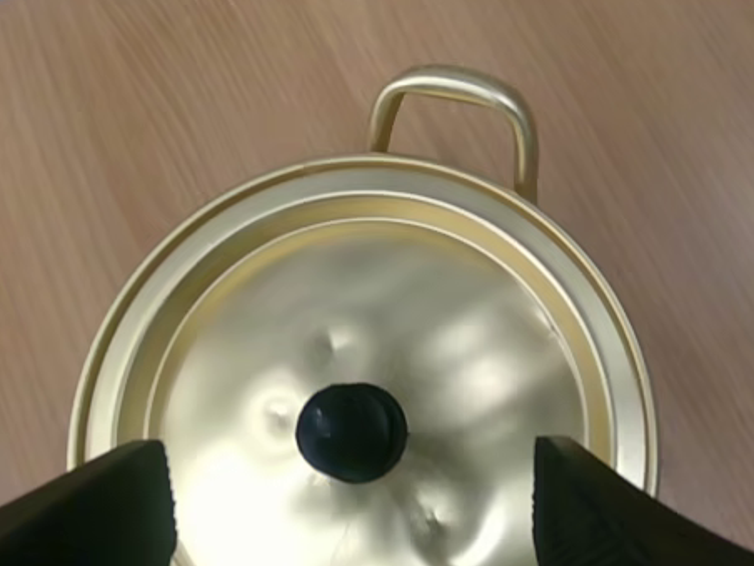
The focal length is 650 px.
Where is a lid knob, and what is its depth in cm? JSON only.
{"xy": [352, 433], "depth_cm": 16.4}
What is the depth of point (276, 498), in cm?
19.2
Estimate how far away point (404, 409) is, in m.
0.194
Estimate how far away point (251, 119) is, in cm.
30.2
